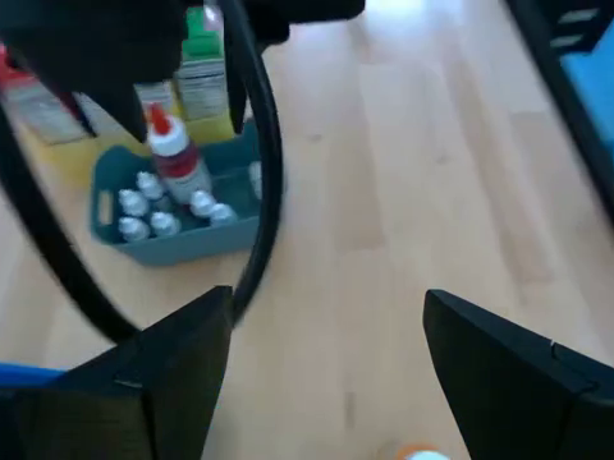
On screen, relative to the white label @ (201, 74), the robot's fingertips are lower.
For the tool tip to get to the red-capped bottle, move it 9.8 cm to the left, 0.5 cm up and 22.2 cm forward.
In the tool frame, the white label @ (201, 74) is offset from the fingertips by 8.1 cm to the left, 6.3 cm up and 25.7 cm forward.
